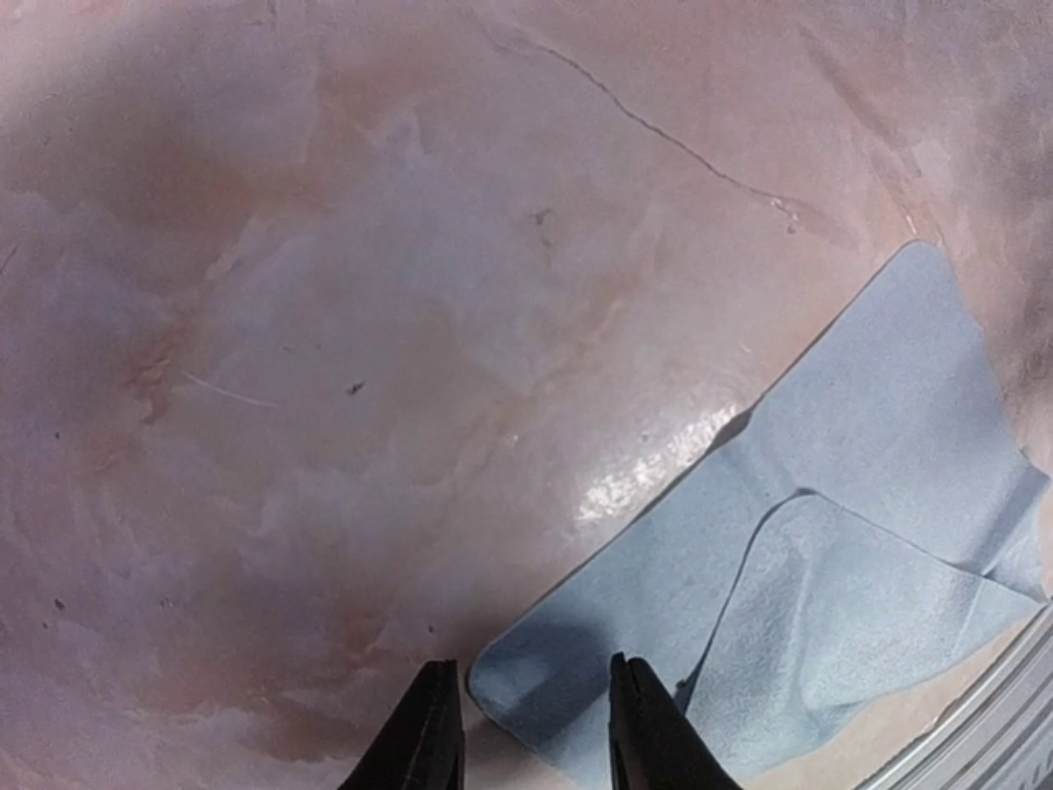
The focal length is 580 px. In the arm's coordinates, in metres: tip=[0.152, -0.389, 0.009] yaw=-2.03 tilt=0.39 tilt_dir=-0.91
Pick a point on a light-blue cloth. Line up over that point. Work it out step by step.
Light-blue cloth: pixel (849, 547)
Spot straight below the gripper: (530, 672)
Gap right in the image ≈ 0.068 m
Gap up in the image ≈ 0.015 m
Image right, in the arm's axes = (cos(yaw), sin(yaw)) = (cos(-2.03), sin(-2.03)) = (-0.443, -0.896)
Image up, in the arm's axes = (-sin(yaw), cos(yaw)) = (0.896, -0.443)
Move = gap right × image right + gap up × image up = 0.068 × (-0.443, -0.896) + 0.015 × (0.896, -0.443) = (-0.017, -0.068) m
Goal = tip + move = (0.152, -0.389) + (-0.017, -0.068) = (0.135, -0.457) m
Length of the move = √((-0.017)² + (-0.068)²) = 0.070 m
Lined up before the move (within 0.02 m)? 0.070 ≥ 0.02, so no
